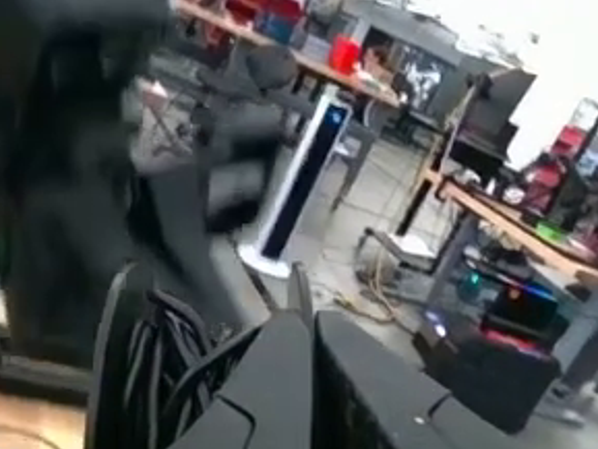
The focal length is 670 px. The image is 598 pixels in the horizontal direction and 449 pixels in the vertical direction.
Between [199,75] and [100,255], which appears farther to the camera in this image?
[199,75]

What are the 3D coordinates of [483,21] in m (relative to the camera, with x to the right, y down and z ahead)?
(1.313, -1.467, 4.950)

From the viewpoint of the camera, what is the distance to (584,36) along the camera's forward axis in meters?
4.702

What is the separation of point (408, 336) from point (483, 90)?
1.488m

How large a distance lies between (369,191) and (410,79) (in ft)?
2.920

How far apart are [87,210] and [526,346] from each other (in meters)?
2.941

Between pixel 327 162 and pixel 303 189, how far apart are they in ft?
0.660

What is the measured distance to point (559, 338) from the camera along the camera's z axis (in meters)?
3.199

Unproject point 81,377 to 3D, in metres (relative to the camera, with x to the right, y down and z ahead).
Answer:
(-0.181, 0.127, 0.539)

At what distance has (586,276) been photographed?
2.900 m

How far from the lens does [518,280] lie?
3293 mm

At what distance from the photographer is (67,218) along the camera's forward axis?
191 mm

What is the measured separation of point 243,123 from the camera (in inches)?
10.21

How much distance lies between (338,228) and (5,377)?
161.82 inches

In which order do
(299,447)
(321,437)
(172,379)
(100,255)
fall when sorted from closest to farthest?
(299,447) < (321,437) < (172,379) < (100,255)

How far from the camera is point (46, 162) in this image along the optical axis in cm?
20.5

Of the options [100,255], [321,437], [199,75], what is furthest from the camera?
[199,75]

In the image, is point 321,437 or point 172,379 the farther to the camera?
point 172,379

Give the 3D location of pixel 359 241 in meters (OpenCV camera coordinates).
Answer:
(0.381, 0.107, 4.468)

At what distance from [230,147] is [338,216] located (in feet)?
15.023

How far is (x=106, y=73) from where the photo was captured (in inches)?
8.28

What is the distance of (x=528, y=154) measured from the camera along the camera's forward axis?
398.6 centimetres

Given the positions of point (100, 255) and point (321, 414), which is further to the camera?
point (100, 255)
